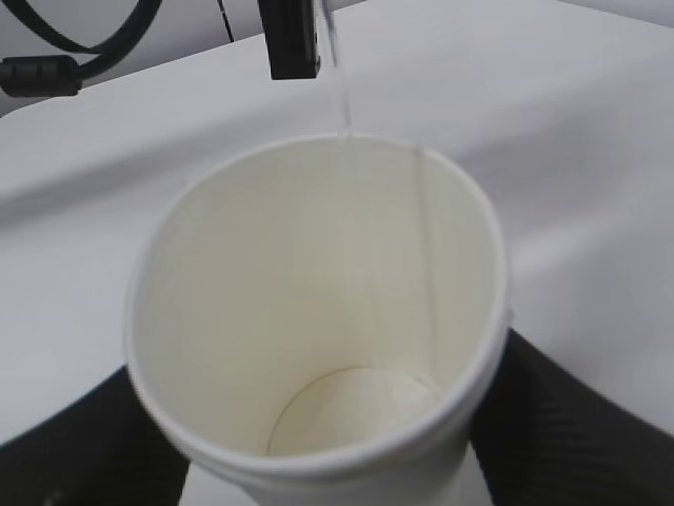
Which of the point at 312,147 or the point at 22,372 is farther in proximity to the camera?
the point at 22,372

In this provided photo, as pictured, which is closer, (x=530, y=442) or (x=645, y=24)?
(x=530, y=442)

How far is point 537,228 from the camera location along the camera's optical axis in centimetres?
27.5

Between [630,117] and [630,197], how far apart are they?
3.67 inches

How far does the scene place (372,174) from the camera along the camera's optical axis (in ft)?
0.40

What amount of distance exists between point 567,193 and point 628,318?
0.313 feet

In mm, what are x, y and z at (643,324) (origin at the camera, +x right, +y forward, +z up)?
(126, 215, -37)

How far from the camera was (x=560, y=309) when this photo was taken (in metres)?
0.23

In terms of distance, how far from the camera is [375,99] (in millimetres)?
455

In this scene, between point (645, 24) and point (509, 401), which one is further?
point (645, 24)

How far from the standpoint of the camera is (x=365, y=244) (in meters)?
0.14

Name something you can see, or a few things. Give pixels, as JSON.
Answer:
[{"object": "cup", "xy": [317, 317]}]

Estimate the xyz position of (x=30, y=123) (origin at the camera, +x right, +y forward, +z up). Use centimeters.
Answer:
(-36.0, 60.7, 12.8)

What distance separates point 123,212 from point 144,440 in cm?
33.2

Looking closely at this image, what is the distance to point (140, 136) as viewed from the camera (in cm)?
50.3

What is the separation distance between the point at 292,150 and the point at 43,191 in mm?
411

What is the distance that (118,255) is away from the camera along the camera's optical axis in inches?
13.41

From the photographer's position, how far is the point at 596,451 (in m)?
0.07
